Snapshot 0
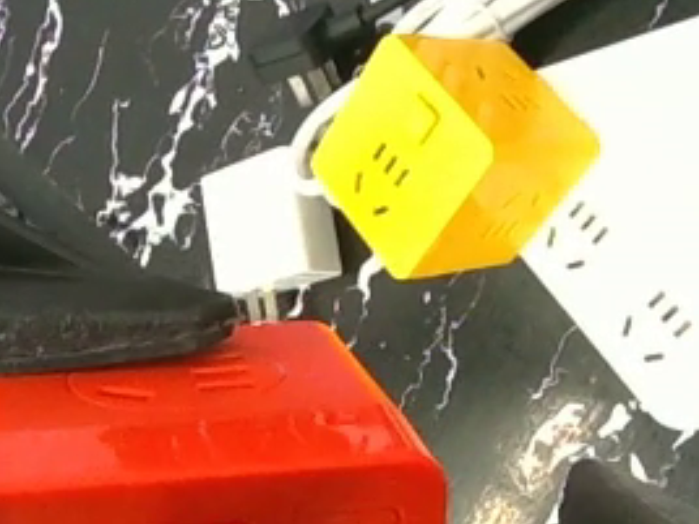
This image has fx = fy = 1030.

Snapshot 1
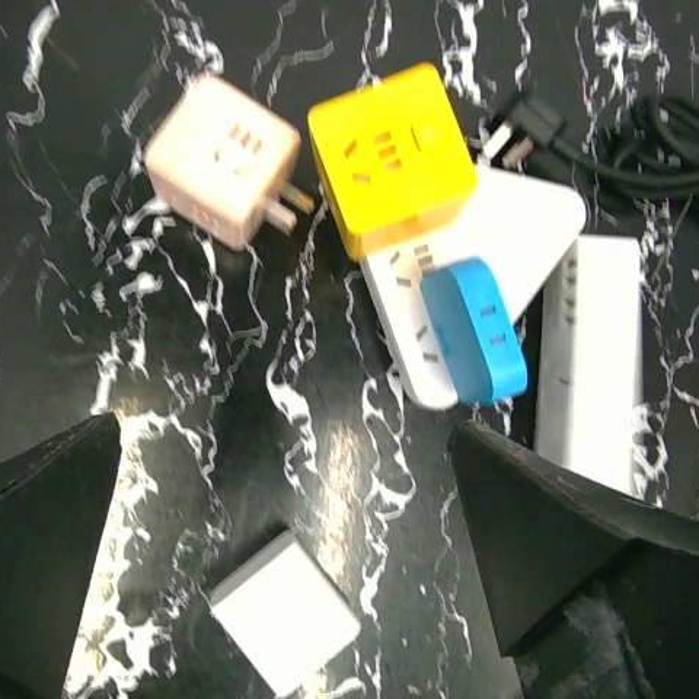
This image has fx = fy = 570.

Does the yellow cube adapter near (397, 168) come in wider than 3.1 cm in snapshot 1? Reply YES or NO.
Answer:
YES.
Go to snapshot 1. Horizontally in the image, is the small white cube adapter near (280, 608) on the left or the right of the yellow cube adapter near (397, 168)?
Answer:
Left.
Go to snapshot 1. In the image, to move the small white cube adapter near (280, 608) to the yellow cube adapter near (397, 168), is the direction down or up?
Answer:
Up.
